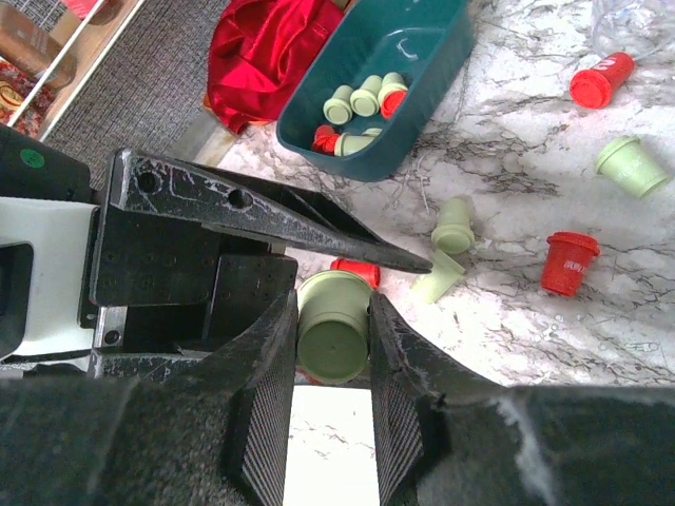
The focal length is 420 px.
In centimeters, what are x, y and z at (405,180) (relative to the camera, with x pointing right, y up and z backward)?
(7.0, 7.9, -43.8)

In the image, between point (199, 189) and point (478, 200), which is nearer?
point (199, 189)

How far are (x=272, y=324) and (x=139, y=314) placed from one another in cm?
9.4

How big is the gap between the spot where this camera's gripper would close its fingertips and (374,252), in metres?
0.03

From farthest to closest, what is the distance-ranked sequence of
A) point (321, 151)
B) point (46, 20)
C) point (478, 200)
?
1. point (46, 20)
2. point (321, 151)
3. point (478, 200)

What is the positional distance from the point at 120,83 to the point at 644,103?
67.6 centimetres

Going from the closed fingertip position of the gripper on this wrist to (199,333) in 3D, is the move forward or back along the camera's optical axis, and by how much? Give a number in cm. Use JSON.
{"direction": "forward", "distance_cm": 4.6}

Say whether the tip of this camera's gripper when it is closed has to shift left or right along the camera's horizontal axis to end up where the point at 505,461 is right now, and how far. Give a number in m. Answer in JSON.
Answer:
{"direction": "right", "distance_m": 0.020}

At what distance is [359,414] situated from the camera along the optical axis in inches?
14.21

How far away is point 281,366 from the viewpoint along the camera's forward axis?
94 mm

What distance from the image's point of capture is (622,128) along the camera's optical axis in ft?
1.12

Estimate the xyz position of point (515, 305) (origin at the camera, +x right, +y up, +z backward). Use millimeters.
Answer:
(141, -40, -331)

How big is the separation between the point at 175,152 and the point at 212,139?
2.65 inches

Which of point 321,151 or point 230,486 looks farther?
point 321,151

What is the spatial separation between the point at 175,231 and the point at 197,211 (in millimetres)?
23

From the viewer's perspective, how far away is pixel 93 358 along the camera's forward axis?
152 millimetres

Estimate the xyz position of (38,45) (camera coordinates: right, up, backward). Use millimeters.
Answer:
(-339, 236, -462)

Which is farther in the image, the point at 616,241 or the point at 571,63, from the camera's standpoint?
the point at 571,63

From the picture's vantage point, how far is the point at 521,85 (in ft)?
1.35

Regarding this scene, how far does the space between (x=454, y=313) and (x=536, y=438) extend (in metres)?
0.33

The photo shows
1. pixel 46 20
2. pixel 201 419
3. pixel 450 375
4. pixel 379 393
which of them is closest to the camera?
pixel 201 419

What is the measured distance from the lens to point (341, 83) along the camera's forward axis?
1.737 ft

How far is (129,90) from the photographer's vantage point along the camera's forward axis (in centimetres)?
64.7

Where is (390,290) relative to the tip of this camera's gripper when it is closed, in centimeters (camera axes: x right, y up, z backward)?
(5.4, -1.5, -24.5)

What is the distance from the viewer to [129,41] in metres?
0.62

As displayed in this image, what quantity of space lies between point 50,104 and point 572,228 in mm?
587

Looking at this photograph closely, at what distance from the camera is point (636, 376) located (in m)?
0.27
